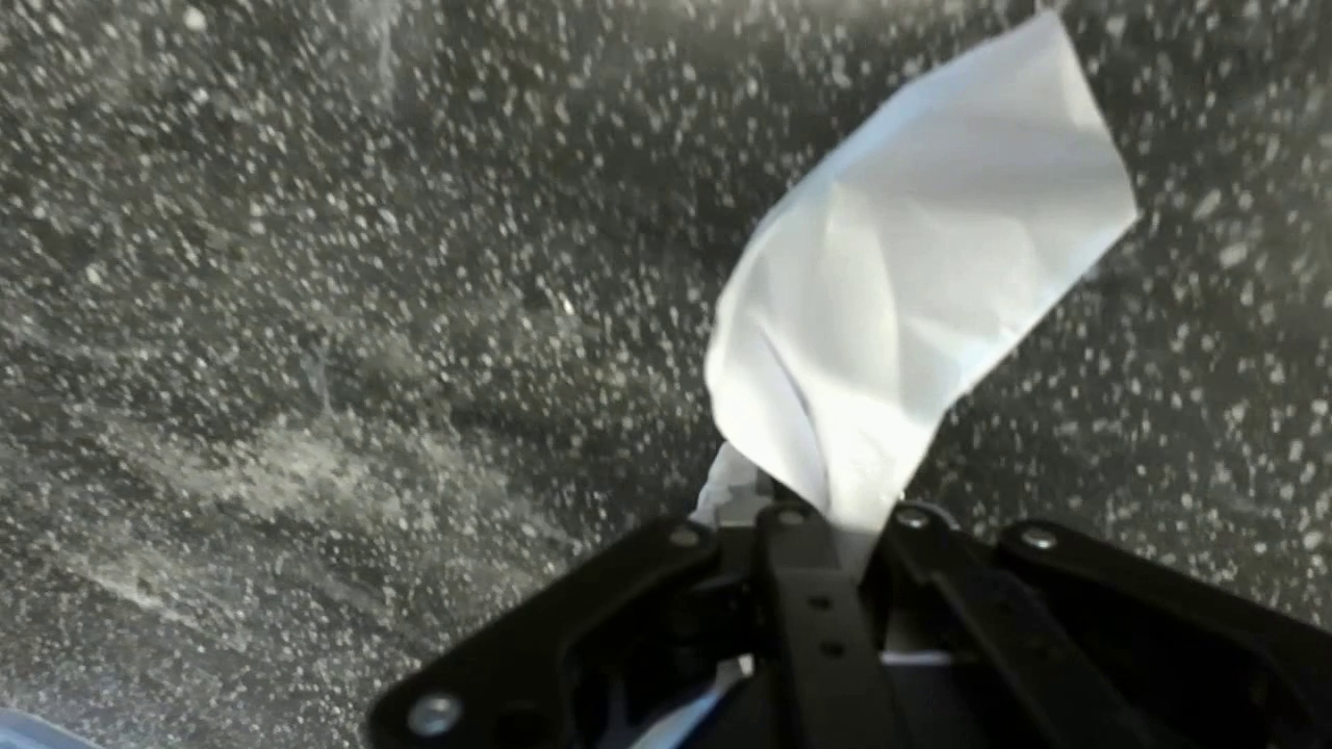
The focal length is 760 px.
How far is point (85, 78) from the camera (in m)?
0.182
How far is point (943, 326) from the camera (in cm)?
13.1
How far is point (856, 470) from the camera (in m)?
0.135
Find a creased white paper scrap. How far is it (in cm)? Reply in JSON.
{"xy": [915, 272], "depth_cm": 13.1}
